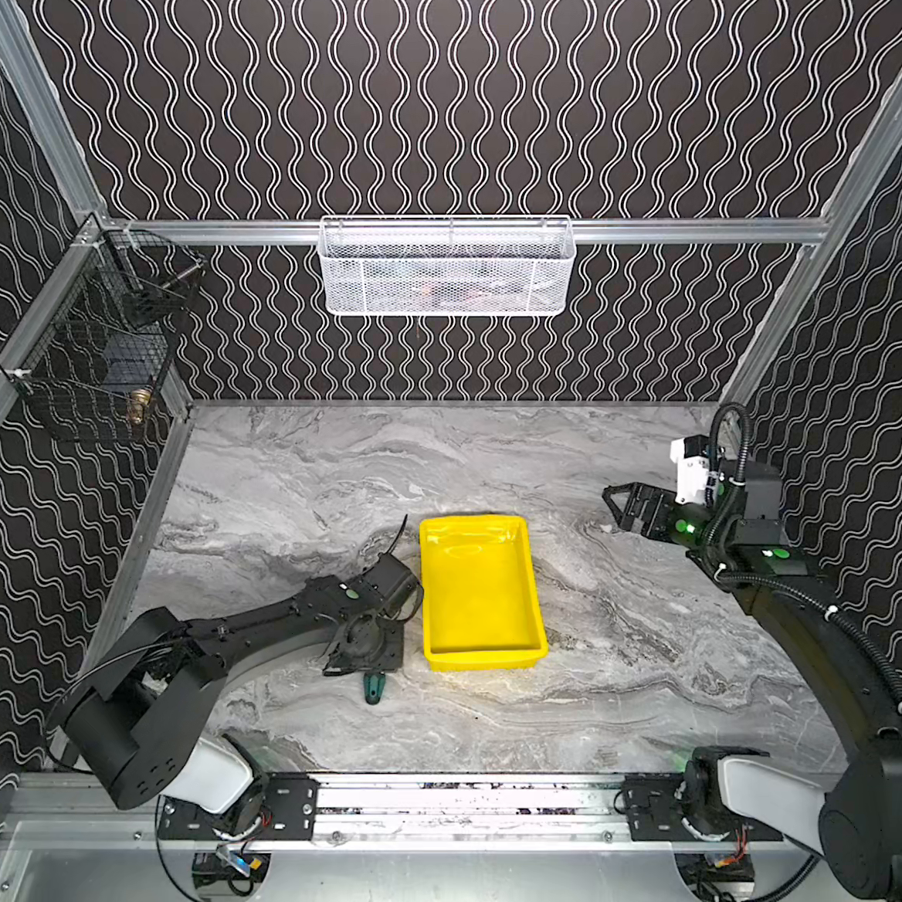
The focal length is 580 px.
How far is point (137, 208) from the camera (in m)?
0.941
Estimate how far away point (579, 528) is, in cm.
103.6
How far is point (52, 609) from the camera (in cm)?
85.9
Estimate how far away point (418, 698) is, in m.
0.855
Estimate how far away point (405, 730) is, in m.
0.826
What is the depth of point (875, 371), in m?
1.206
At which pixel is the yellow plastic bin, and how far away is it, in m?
(480, 596), 0.935 m
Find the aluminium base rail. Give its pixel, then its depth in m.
(350, 811), 0.767 m
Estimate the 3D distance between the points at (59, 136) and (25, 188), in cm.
9.4
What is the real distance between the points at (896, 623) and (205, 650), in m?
0.921
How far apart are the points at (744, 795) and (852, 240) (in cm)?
84.3
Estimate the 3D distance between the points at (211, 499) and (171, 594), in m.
0.186
